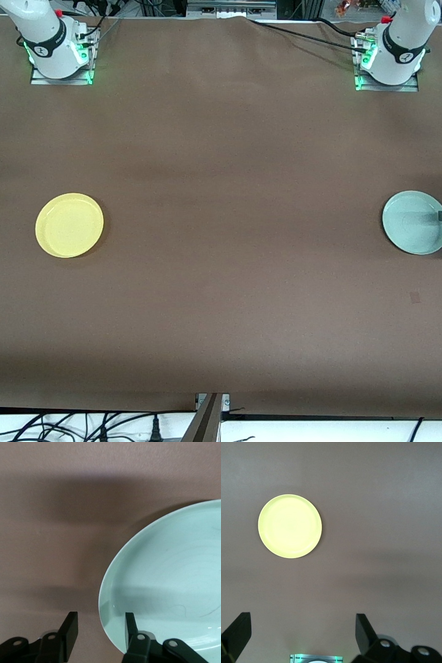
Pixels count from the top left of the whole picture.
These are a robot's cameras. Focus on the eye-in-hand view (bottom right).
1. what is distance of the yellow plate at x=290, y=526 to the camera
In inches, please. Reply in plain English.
I'd say 20.9 inches.
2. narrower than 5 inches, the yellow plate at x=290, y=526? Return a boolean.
False
